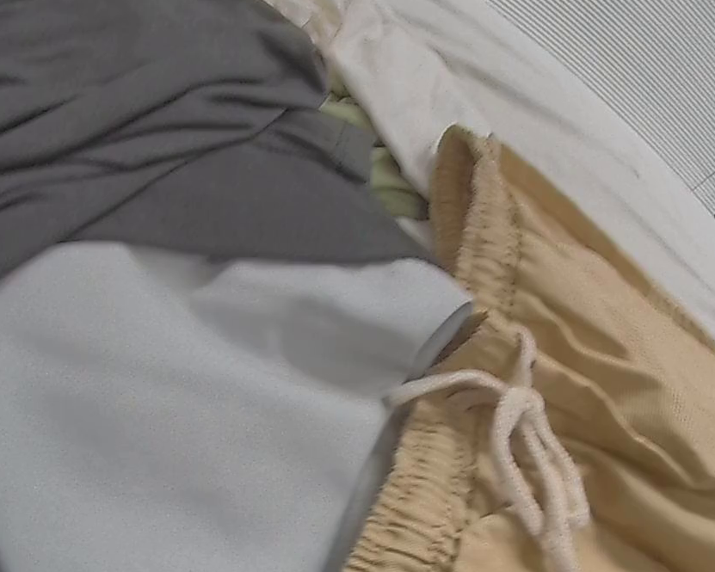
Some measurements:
distance from camera to the spot at x=163, y=509 - 0.096 m
camera-to-spot at x=58, y=175 distance - 0.117 m
depth to the spot at x=411, y=390 - 0.159 m
front-most of the spot at x=459, y=341, the spot at x=409, y=229 - the spot at x=459, y=341
the spot at x=658, y=203 depth value - 0.597 m
the spot at x=599, y=545 distance to camera - 0.153 m
